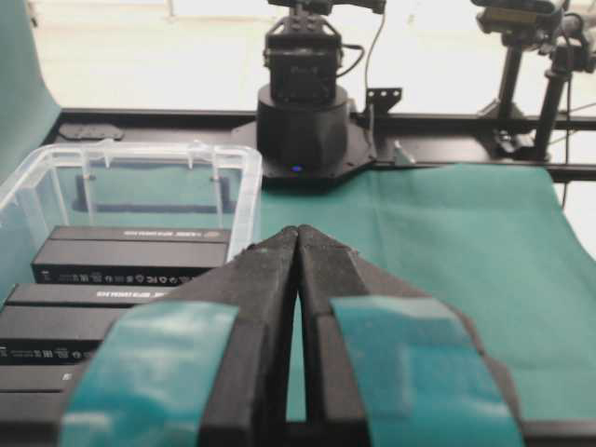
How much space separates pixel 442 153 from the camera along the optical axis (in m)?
0.727

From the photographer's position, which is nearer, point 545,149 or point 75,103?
point 545,149

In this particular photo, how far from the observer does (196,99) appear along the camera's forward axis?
1.965 m

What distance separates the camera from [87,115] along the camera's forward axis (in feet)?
2.697

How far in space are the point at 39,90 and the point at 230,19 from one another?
2170mm

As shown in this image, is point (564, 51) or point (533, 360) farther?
point (564, 51)

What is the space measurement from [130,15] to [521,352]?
301.2 cm

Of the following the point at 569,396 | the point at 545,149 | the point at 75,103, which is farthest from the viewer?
the point at 75,103

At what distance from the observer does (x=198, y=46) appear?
2450 mm

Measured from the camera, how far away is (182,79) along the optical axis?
2119 millimetres

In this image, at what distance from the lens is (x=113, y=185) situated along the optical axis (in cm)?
48.1

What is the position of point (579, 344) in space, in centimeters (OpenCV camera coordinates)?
(4.4, 1.9, 9.0)

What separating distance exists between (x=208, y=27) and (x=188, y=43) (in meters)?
0.261

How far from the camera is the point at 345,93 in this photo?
691 millimetres

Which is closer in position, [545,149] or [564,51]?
[564,51]

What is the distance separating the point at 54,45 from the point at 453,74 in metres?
1.613

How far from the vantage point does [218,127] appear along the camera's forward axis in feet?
2.639

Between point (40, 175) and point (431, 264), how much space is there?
1.245 feet

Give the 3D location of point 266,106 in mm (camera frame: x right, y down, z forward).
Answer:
(-24, -126, 664)

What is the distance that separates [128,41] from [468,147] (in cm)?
205.9

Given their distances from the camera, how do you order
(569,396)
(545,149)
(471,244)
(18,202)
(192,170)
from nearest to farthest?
(569,396) → (18,202) → (192,170) → (471,244) → (545,149)

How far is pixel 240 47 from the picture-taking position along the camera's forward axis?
2438 millimetres

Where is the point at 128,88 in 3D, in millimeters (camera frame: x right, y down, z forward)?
(-548, -445, 2027)
